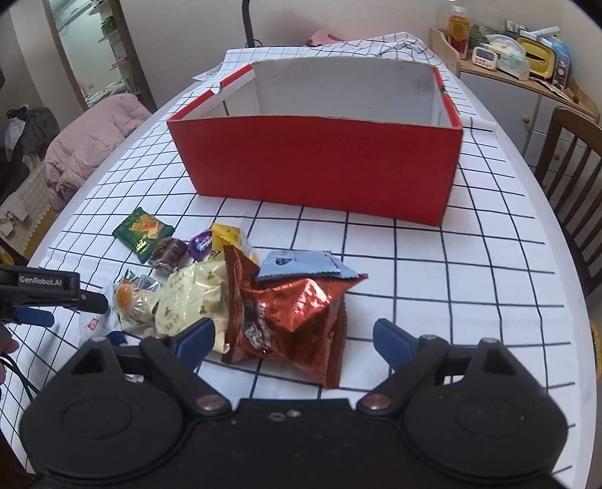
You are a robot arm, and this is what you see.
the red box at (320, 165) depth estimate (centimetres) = 23.6
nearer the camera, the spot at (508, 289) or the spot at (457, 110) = spot at (508, 289)
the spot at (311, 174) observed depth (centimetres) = 24.8
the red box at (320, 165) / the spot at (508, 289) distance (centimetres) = 20.4
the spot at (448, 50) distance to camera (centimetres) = 55.2
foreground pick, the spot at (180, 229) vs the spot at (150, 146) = spot at (180, 229)
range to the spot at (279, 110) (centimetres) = 41.1
